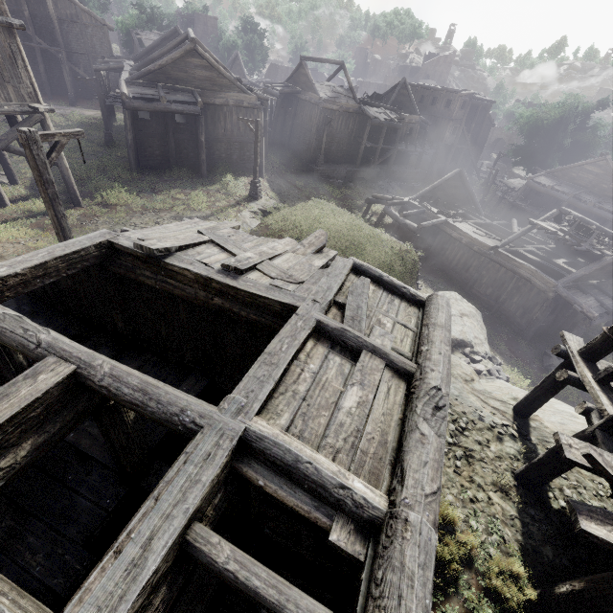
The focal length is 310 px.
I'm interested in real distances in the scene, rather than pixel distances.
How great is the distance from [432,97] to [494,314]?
112ft

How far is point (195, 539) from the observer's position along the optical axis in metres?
2.71

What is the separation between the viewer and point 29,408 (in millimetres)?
3258

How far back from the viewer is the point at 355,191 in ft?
109

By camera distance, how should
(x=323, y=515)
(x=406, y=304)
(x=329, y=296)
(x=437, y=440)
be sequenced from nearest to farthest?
(x=323, y=515)
(x=437, y=440)
(x=329, y=296)
(x=406, y=304)

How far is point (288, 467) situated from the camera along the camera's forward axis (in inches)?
130

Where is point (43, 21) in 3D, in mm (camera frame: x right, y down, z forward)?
(-29702, -32190, 34625)

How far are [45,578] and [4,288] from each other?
4312mm

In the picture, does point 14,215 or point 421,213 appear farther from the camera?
point 421,213

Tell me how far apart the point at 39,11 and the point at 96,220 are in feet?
128

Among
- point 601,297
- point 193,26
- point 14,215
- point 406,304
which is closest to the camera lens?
point 406,304

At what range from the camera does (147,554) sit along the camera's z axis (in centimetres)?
242

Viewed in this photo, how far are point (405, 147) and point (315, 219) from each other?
24.9 metres

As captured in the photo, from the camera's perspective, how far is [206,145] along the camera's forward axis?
24.0 m

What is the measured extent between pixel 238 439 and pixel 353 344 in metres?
2.32

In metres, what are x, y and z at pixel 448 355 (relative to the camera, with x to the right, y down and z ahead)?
(2.28, 0.79, 4.91)

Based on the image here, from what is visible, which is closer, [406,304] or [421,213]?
[406,304]

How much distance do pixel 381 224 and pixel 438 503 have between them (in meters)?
28.5

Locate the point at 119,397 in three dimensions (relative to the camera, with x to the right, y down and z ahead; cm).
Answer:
(-215, 105, 352)

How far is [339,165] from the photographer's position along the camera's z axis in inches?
1374

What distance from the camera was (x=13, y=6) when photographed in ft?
108

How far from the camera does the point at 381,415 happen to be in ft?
13.7

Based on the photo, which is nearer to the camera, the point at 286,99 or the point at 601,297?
the point at 601,297
